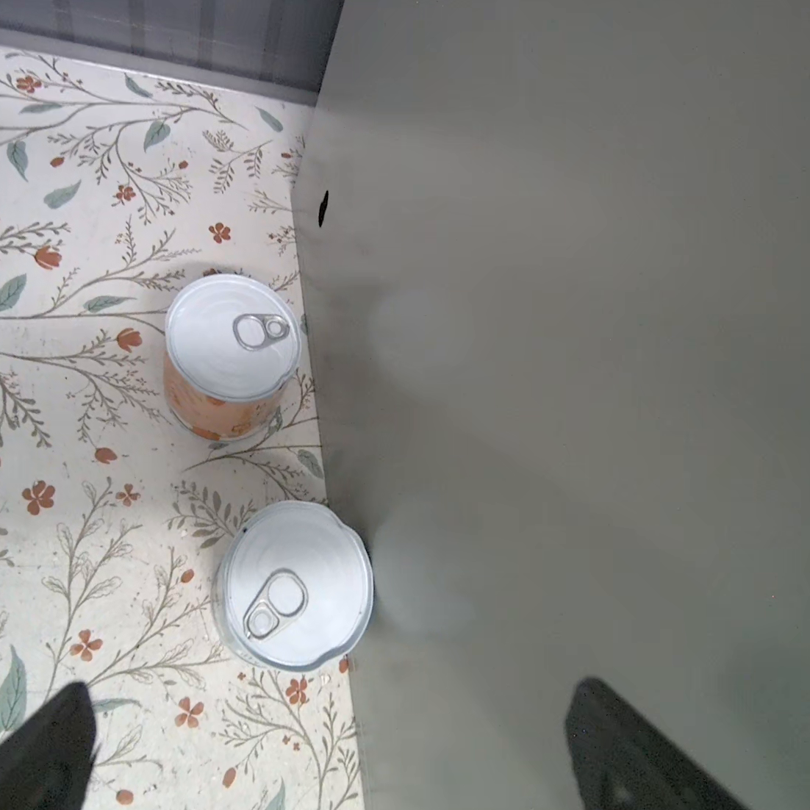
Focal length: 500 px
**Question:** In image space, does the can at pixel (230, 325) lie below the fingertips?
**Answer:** No

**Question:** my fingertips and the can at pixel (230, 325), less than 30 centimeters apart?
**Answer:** Yes

